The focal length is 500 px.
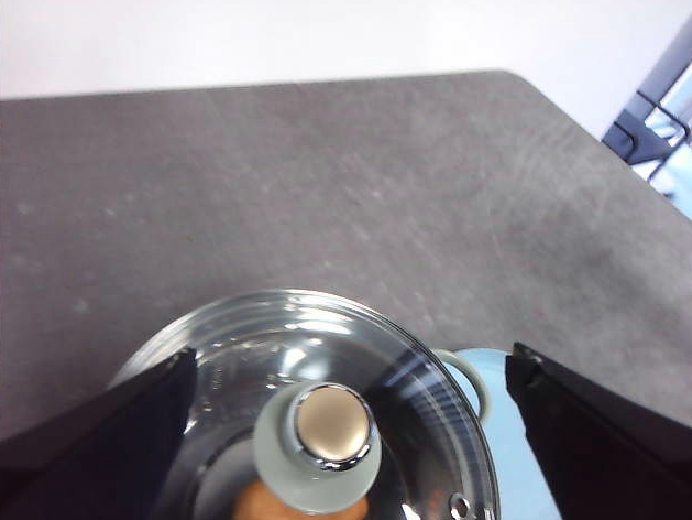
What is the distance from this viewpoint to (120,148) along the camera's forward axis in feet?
2.05

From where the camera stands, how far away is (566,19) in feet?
3.61

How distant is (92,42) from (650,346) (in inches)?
31.65

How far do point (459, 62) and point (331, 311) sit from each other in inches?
32.33

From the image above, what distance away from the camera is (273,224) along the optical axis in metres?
0.61

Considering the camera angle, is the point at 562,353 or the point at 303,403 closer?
the point at 303,403

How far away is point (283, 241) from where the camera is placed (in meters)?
0.59

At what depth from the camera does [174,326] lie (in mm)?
332

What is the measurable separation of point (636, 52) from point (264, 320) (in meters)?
1.48

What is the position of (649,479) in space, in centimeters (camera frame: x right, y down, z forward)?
(4.9, 3.5, 8.0)

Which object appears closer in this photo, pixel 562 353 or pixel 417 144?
pixel 562 353

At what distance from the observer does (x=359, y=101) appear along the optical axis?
85.3 cm

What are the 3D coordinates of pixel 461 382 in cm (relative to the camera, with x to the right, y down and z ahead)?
(9.1, 9.7, 39.4)

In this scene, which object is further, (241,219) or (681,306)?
(681,306)

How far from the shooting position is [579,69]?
1294mm

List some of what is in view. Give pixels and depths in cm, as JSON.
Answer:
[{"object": "table", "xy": [325, 183], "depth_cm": 68.6}]

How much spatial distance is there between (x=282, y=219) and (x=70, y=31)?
0.33 meters

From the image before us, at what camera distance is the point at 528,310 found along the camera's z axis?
24.88 inches
